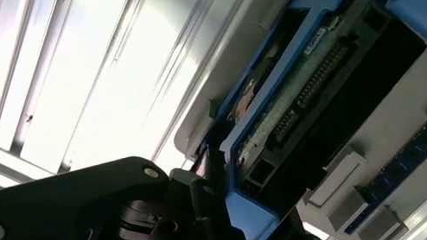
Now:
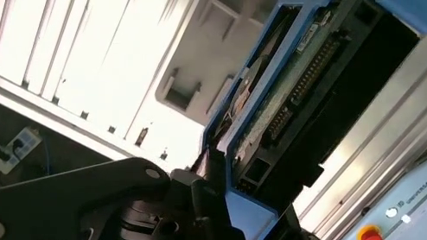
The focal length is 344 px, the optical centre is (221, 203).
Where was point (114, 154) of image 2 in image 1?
hidden
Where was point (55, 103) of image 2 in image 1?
[16, 153]
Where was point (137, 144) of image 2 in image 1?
hidden
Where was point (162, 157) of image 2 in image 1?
hidden
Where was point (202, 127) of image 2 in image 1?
hidden
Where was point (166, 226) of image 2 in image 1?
on the gripper
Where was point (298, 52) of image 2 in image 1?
moved
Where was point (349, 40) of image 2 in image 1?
moved
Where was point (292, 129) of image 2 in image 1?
moved
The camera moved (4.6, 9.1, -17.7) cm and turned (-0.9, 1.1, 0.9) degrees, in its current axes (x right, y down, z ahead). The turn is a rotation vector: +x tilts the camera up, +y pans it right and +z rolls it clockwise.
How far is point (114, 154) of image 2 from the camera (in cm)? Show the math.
Match in image 1: hidden, so can't triangulate
Estimated depth ≈ 49.3 cm
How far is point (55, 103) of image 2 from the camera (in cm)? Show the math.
Match in image 1: (16, 153)
Lens distortion: small
Without the rotation = (16, 153) rotated by (0.9, -1.1, -0.9) degrees = (6, 150)
Disparity in x = 6 − 55 = -49 px
Pixels from centre = 6 − 221 = -215 px
Depth = (focal length × move right − pixels from centre × move ahead) ÷ disparity = (344 × 4.6 − (-215) × (-17.7)) ÷ (-49) = (1582.4 − 3805.5) ÷ (-49) = -2223.1 ÷ (-49) = 45.4 cm
